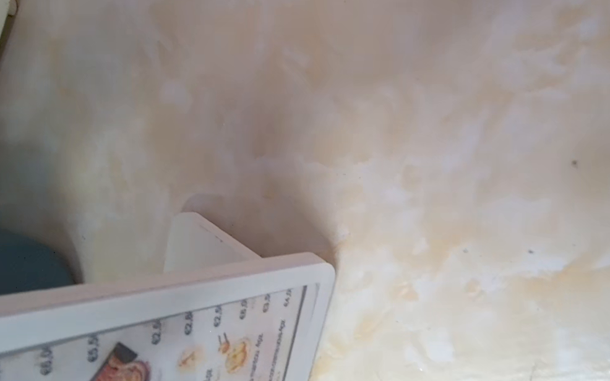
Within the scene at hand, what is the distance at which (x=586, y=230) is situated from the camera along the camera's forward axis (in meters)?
0.151

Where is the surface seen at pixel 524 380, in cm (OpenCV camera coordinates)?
(9.1, 7.4, 16.3)

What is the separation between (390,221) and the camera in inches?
7.44

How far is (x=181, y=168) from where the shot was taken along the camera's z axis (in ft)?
0.826

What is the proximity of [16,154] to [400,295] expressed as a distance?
12.47 inches

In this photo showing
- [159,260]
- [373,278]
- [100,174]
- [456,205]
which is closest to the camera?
[456,205]

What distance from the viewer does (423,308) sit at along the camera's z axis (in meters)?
0.183

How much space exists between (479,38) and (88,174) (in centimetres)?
25.8

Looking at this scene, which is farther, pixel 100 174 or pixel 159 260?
pixel 100 174

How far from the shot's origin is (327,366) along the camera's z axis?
0.211 m

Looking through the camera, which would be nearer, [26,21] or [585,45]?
[585,45]

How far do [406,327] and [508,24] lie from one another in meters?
0.125

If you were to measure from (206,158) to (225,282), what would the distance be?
104mm

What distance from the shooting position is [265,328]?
0.177m

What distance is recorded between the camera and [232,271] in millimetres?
160

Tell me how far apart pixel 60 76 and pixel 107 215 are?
9.5 cm

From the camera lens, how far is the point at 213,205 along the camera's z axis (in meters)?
0.242

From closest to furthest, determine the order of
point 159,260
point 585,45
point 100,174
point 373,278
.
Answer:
point 585,45 → point 373,278 → point 159,260 → point 100,174

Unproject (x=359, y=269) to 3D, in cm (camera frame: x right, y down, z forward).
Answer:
(2.7, 3.6, 19.8)

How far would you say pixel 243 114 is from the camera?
226 mm

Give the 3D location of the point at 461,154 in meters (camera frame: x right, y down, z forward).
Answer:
(0.065, -0.013, 0.172)

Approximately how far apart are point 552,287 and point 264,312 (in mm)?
116
